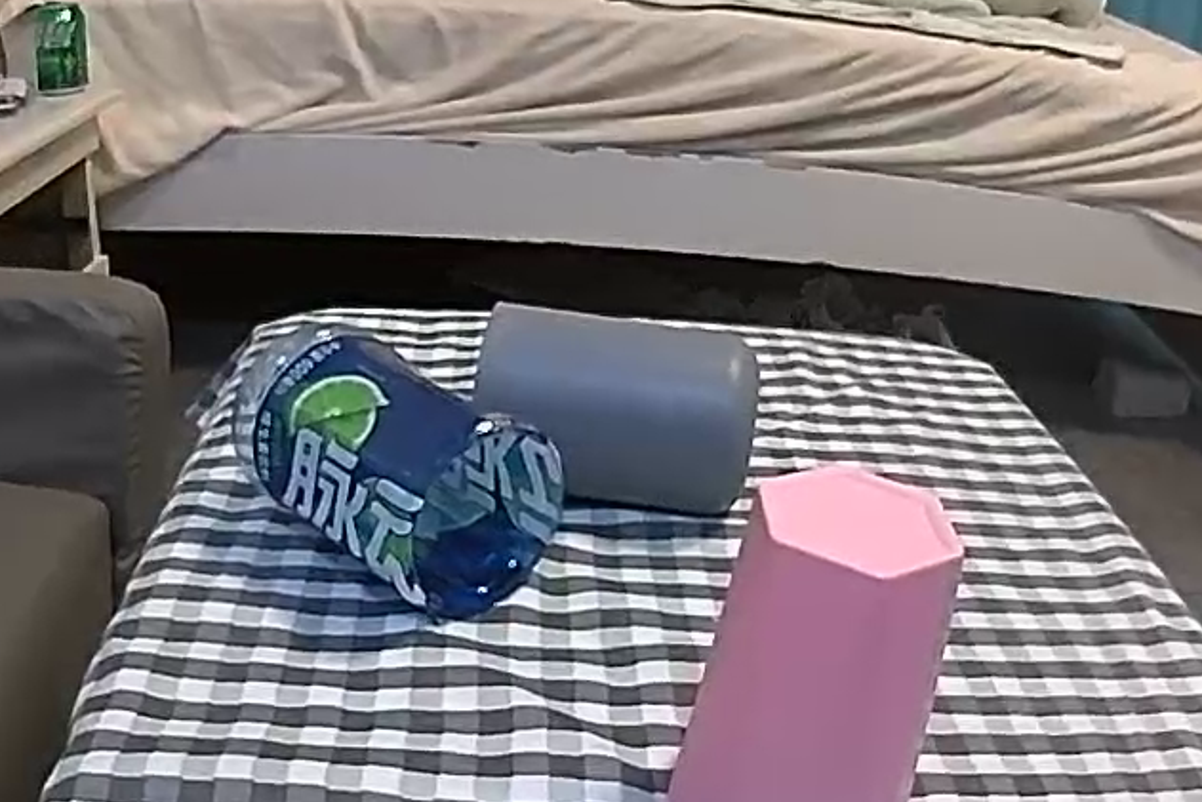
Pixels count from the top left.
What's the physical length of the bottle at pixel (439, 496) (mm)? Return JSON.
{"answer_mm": 115}
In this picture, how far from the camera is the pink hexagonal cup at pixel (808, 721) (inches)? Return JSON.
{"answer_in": 10.5}
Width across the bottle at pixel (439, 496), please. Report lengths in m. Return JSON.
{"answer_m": 0.060}
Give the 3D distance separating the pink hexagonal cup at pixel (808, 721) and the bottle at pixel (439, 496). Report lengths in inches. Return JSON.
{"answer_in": 5.3}
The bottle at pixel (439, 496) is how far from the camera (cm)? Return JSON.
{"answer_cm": 35.2}
